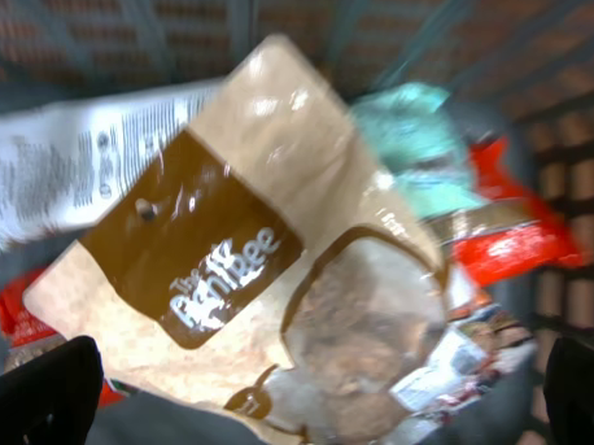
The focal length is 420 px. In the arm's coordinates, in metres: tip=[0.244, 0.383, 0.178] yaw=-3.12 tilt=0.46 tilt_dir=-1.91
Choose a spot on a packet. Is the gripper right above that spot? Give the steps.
Packet: pixel (250, 283)
Spot straight below the gripper: (282, 290)
Offset right in the image ≈ -0.013 m
Offset up in the image ≈ 0.003 m
Image right, in the arm's axes = (cos(yaw), sin(yaw)) = (cos(-3.12), sin(-3.12)) = (-1.000, -0.022)
Image up, in the arm's axes = (-sin(yaw), cos(yaw)) = (0.022, -1.000)
Move = offset right × image right + offset up × image up = -0.013 × (-1.000, -0.022) + 0.003 × (0.022, -1.000) = (0.013, -0.003) m
Goal = tip + move = (0.244, 0.383) + (0.013, -0.003) = (0.257, 0.380) m
Length of the move = √(0.013² + (-0.003)²) = 0.013 m
Lined up (within 0.02 m)? 0.013 < 0.02, so yes
